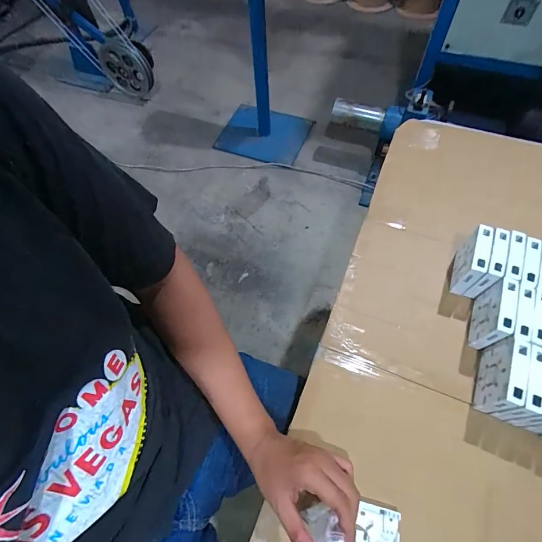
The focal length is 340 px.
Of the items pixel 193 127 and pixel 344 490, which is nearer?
pixel 344 490

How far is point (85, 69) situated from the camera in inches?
77.86

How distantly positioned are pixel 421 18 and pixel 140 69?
1839mm

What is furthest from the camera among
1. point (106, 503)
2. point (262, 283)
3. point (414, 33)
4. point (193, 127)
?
point (414, 33)

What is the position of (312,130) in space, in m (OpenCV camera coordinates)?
(0.236, -0.799, 1.921)

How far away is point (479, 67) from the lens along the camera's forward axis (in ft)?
4.354

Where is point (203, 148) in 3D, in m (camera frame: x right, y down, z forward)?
(-0.369, -0.667, 1.836)

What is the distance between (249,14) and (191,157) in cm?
107.6

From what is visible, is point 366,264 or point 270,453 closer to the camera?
point 270,453

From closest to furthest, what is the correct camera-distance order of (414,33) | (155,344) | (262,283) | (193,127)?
(155,344), (262,283), (193,127), (414,33)

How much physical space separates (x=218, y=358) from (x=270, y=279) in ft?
3.347

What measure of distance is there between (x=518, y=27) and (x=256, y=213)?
3.906 feet

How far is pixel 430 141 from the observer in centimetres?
73.3

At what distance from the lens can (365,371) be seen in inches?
20.51

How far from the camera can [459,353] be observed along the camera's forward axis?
0.524 m

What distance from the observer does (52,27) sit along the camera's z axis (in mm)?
1852

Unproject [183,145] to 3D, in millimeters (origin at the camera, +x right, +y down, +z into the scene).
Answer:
(-485, -699, 1879)

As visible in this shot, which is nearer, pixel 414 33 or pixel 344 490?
pixel 344 490

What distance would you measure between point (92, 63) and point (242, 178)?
1159 mm

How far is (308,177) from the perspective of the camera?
1721 mm

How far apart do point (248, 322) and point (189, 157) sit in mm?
1007

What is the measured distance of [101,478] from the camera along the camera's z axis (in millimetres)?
297

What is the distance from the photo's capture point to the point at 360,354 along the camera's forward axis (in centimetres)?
53.2
